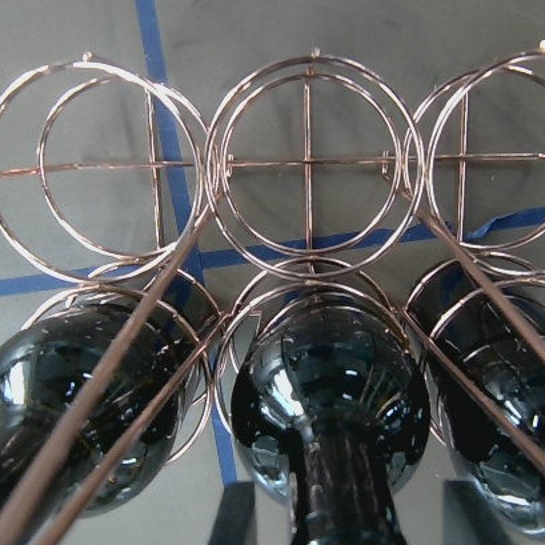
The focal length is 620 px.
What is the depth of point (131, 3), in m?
0.331
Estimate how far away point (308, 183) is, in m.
0.352
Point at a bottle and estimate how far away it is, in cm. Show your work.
Pixel: (331, 407)
Edge pixels: (240, 449), (423, 449)
Size in the image = 423 - 240 = 183 px
Physical size ~ 6.6 cm
Distance from the camera = focal length * physical size / size in the image = 620 * 6.6 / 183 = 22.4 cm
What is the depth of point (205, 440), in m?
0.392
